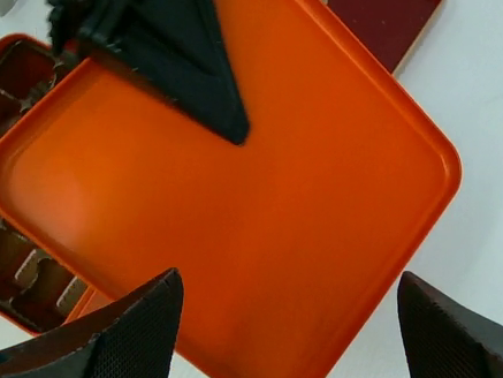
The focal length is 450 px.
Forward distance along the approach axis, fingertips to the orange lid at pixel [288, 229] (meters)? The along-axis distance from the fingertips to the orange lid at pixel [288, 229] works out to 0.071 meters.
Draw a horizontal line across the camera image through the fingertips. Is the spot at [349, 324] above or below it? In the camera image, the spot at [349, 324] is below the fingertips.
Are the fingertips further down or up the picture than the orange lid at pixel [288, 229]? In the picture, the fingertips appear further down.
